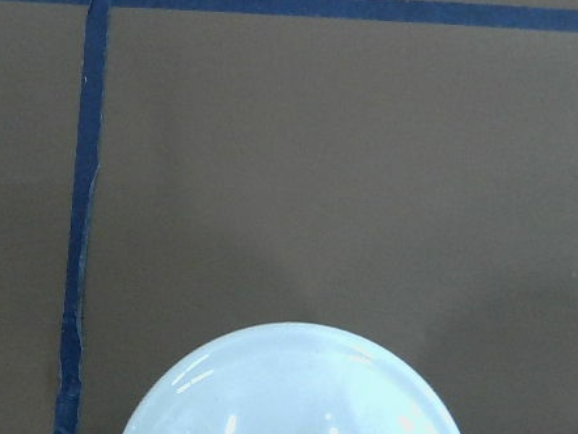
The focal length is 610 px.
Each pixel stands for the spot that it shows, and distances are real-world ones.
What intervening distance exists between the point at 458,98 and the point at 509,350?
10.4cm

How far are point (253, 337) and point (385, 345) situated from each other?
7.6cm

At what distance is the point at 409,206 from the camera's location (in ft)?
0.821

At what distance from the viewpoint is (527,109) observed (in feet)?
0.843

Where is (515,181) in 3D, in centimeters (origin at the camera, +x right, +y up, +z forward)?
(9.2, 1.4, 25.4)

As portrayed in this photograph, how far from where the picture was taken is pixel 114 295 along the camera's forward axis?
0.787ft

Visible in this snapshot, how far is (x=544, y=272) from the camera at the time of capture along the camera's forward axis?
0.252 metres

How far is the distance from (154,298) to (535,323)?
15.3cm

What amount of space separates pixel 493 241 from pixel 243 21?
5.38 inches

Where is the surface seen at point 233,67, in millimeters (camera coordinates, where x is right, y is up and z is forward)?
(-23, 62, 250)

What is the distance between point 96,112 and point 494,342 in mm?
186

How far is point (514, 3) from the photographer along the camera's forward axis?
26.0cm

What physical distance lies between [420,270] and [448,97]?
0.072m

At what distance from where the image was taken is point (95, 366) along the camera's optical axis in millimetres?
237

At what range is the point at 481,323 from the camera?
0.249 meters

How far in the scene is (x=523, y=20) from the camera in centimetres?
26.0

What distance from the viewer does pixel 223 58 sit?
25.0 cm

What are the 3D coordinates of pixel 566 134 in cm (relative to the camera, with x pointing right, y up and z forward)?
(11.4, 3.4, 25.7)
